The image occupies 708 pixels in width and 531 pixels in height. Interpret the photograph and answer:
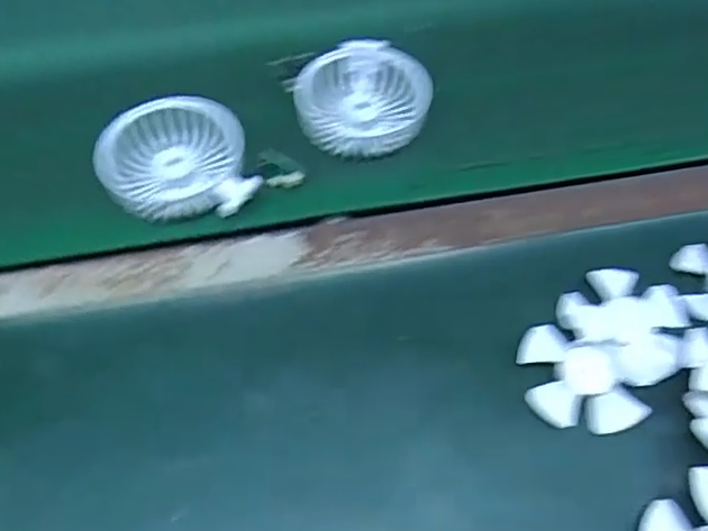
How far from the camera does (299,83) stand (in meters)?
0.486

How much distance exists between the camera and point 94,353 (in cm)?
40.8

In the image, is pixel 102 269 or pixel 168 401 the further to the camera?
pixel 102 269

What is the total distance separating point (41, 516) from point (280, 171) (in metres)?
0.254

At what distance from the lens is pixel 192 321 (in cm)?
41.9

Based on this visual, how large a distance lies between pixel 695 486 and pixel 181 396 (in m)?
0.283

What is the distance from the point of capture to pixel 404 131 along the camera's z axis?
49.7 centimetres

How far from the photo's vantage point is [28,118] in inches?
30.65

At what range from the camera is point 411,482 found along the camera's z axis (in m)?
0.371

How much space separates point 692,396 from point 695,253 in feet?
0.368

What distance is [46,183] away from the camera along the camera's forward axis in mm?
804

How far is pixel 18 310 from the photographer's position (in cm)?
42.6

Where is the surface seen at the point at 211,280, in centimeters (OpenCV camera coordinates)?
(-9.1, 0.9, 43.6)

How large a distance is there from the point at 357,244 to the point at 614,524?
8.63 inches

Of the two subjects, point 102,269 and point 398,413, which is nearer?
point 398,413

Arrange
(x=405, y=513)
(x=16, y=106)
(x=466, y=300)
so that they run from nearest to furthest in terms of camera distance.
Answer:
(x=405, y=513) → (x=466, y=300) → (x=16, y=106)

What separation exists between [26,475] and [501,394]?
266 mm

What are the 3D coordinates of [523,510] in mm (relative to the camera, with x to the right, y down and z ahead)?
(91, 132, 367)

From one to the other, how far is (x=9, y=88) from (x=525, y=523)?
70.7cm

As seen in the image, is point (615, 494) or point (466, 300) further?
point (466, 300)

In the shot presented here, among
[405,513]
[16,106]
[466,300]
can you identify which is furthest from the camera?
[16,106]

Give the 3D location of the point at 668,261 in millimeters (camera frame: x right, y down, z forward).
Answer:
(206, -3, 450)

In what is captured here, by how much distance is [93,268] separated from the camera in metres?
0.439
